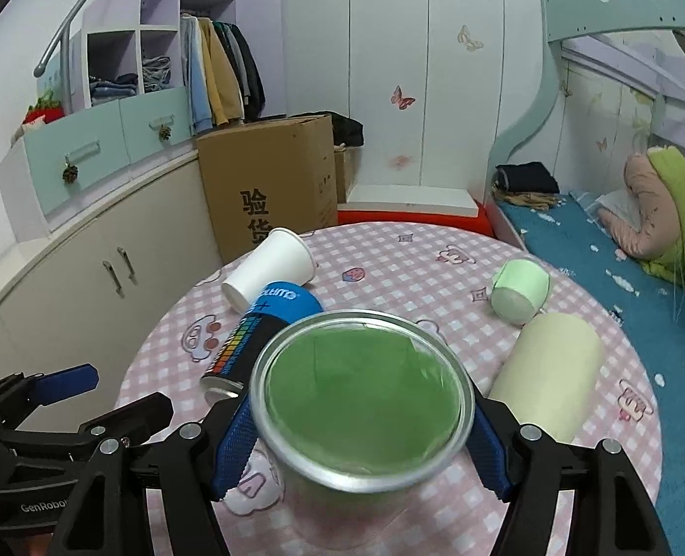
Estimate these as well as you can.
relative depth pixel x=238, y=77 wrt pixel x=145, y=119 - 35.9 centimetres
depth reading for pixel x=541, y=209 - 124.0 centimetres
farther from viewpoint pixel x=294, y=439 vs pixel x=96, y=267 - pixel x=96, y=267
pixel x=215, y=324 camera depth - 31.3 centimetres
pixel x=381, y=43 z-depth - 120.4 centimetres
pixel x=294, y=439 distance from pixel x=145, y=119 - 115.8 centimetres
